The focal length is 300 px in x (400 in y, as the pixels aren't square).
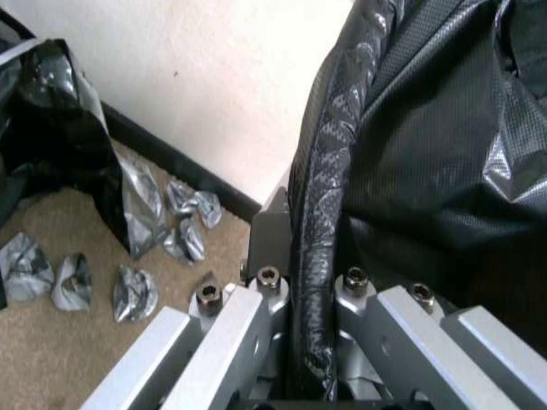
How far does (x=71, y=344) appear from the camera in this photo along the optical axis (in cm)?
38.4

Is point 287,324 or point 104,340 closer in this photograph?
point 287,324

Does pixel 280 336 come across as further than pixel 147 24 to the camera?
No

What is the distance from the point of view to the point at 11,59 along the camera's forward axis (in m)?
0.255

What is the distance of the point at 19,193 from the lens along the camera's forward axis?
1.207ft

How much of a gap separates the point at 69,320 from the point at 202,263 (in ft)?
0.687

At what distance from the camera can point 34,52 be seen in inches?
10.34

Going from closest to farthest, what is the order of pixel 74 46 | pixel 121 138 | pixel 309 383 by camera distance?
1. pixel 309 383
2. pixel 74 46
3. pixel 121 138

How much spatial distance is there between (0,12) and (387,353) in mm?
490

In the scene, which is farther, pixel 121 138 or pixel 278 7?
pixel 121 138

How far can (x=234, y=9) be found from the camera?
34.8 centimetres

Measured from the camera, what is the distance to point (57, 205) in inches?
16.53

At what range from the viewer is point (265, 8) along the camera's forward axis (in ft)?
1.128

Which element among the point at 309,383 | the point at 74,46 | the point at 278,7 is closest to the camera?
the point at 309,383

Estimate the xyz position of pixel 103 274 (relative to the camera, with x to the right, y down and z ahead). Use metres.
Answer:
(-0.253, 0.077, 0.431)

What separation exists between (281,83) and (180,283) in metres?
0.297

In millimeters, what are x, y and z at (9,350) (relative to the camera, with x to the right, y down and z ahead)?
(-318, 132, 347)

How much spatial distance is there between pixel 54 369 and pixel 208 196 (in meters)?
0.308

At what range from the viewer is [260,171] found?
20.98 inches

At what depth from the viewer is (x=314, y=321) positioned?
95mm

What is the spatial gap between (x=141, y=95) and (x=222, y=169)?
163 millimetres

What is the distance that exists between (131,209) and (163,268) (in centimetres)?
12.1

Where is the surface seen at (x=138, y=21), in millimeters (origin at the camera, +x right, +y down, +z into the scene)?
(-173, -176, 369)
